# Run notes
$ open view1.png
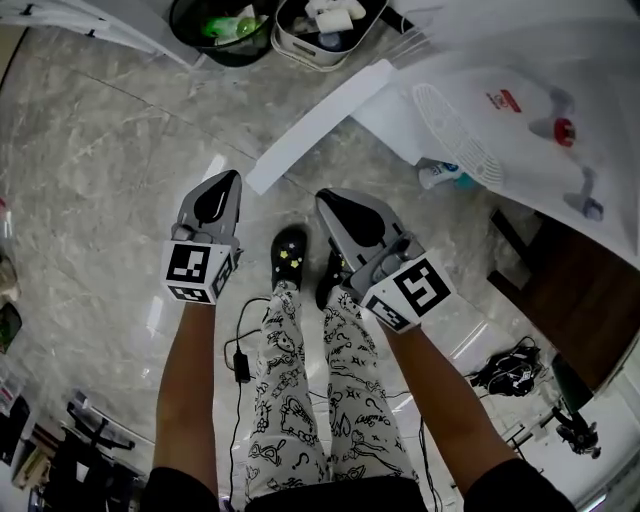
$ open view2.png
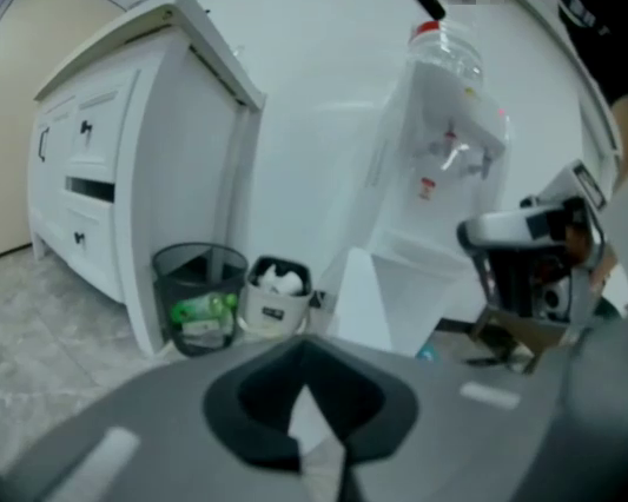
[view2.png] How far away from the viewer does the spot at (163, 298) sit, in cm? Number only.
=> 33.0
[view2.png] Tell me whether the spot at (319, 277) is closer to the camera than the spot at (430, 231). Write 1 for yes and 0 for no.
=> 0
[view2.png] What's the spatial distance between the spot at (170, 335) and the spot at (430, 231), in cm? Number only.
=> 72.3
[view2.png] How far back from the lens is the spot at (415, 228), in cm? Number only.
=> 36.1
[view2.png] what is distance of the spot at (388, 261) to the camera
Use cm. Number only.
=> 37.3
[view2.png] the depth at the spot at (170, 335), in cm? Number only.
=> 38.7
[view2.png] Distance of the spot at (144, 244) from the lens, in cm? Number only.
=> 27.1
